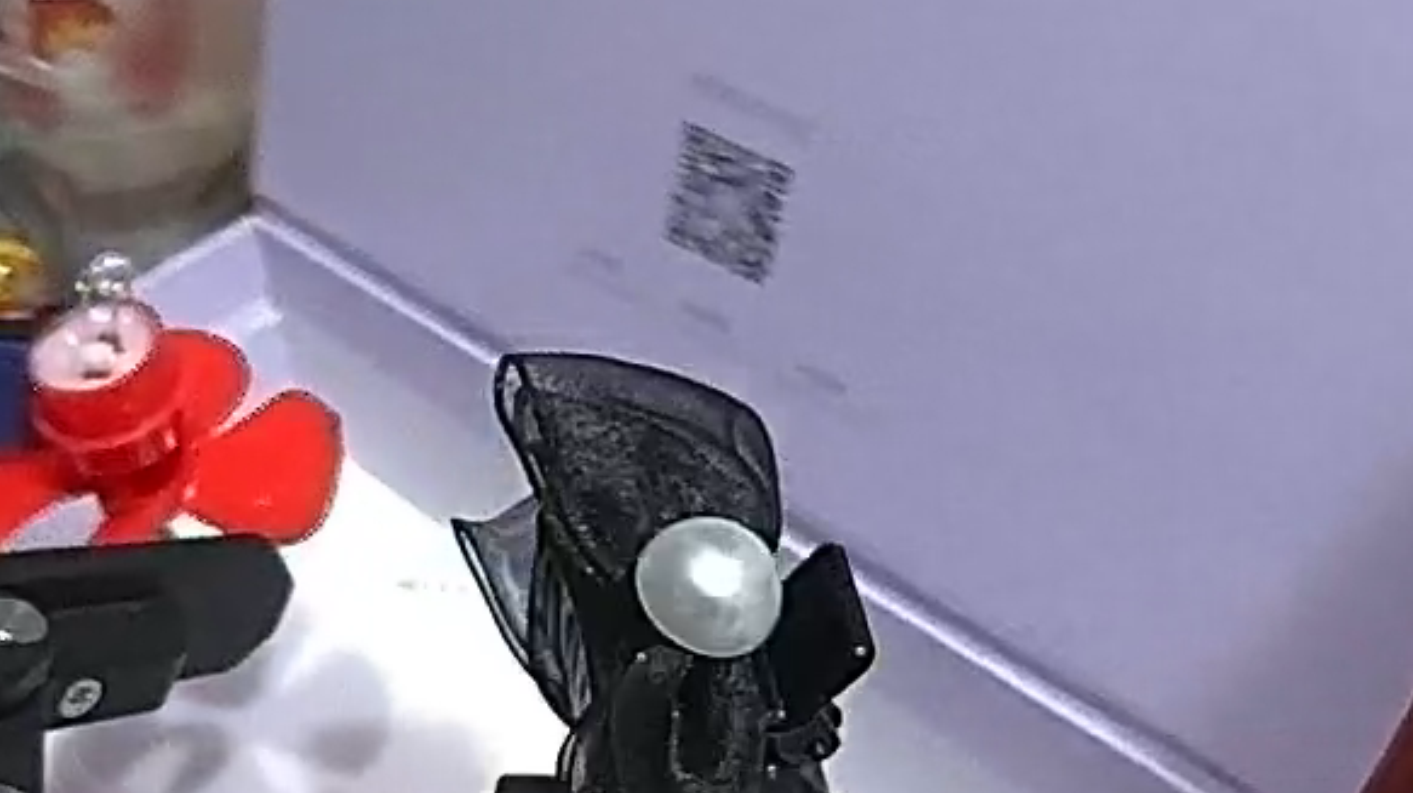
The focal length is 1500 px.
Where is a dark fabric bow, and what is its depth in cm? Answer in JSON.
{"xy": [679, 738], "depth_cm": 10.8}
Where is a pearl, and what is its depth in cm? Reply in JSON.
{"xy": [706, 573], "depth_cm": 11.1}
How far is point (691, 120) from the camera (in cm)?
20.8
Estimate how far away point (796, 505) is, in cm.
21.9
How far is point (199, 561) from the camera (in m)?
0.16
